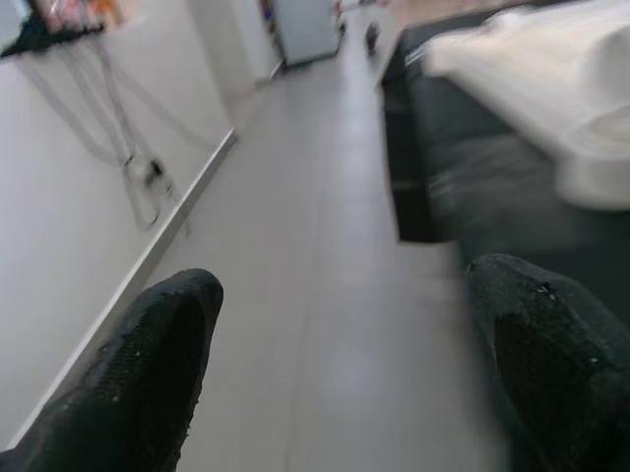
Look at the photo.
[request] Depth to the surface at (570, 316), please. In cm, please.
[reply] 6.7
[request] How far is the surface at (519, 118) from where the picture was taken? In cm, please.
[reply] 32.2
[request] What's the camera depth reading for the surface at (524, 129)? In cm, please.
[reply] 30.9
